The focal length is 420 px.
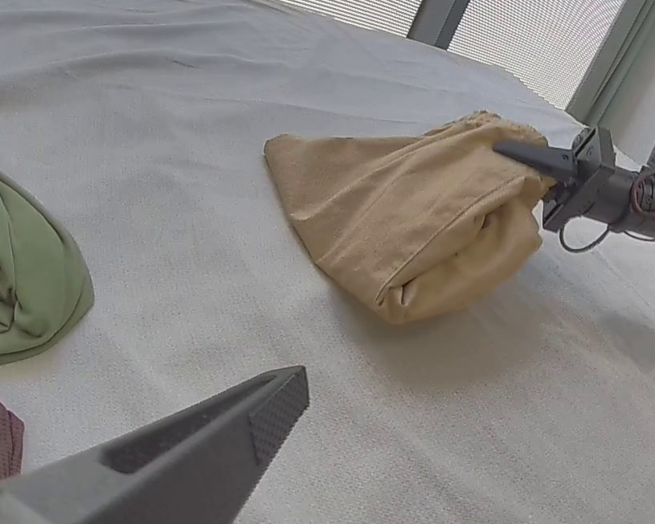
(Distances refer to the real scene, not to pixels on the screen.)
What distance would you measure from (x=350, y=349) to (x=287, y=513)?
0.106 metres

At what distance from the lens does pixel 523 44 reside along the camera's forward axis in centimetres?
142.0

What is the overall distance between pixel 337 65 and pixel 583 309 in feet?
1.950

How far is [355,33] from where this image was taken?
3.320ft

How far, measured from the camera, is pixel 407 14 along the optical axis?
4.280 feet

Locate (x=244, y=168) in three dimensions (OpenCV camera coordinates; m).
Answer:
(-0.077, -0.081, 0.386)

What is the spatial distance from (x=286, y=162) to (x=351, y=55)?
0.554 metres

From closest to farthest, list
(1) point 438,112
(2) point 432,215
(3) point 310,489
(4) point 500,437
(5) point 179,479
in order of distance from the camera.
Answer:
1. (5) point 179,479
2. (3) point 310,489
3. (4) point 500,437
4. (2) point 432,215
5. (1) point 438,112

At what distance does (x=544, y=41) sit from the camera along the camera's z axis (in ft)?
4.701

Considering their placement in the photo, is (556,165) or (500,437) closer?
(500,437)

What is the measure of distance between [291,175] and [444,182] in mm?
138

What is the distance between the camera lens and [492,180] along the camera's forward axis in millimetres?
289

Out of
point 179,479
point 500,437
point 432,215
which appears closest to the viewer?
point 179,479

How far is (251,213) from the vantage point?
0.343 meters

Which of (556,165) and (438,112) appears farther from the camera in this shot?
(438,112)

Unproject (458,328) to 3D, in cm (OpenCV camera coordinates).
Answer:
(9.4, 5.2, 30.6)

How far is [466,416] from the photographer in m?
0.250

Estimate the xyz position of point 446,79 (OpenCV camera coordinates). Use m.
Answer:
(0.273, -0.445, 0.933)

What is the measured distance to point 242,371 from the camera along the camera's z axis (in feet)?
0.798

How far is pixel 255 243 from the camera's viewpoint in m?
0.319

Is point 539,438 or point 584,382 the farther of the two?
point 584,382

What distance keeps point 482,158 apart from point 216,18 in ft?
2.072

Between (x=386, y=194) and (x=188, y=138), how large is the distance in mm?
198
